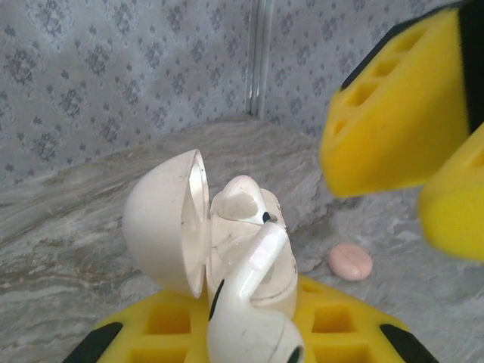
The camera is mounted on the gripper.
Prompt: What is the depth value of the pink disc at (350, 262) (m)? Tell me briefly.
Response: Looking through the camera, the pink disc at (350, 262) is about 0.334 m away.

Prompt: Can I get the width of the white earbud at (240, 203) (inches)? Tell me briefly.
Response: Measured across, the white earbud at (240, 203) comes to 0.5 in.

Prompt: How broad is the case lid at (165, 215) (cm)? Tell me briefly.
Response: The case lid at (165, 215) is roughly 2.0 cm across.

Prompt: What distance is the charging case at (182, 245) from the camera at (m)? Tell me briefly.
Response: The charging case at (182, 245) sits 0.054 m from the camera.

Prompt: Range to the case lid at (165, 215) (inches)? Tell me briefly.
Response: The camera sees the case lid at (165, 215) at a depth of 2.3 in.

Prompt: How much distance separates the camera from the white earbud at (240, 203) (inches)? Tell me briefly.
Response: Measured from the camera, the white earbud at (240, 203) is 3.1 in away.

